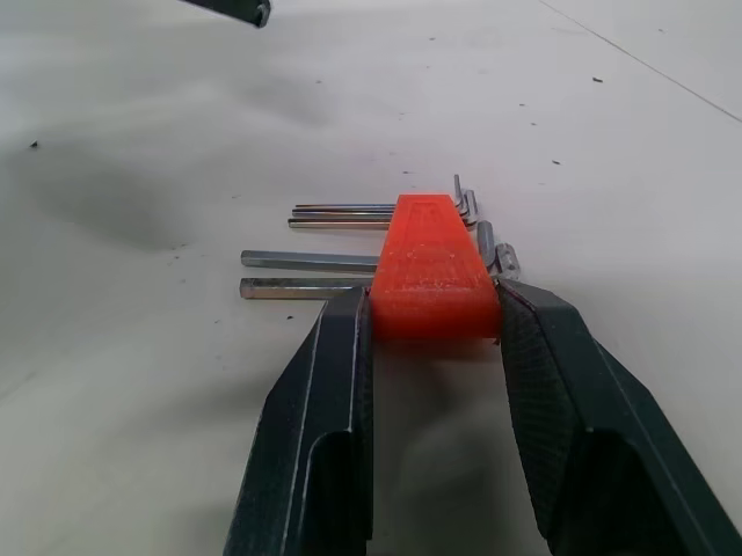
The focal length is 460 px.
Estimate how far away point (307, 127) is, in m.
0.17
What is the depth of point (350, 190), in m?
0.14
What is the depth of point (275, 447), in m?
0.06
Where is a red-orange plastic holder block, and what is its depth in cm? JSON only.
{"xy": [434, 289], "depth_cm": 9.3}
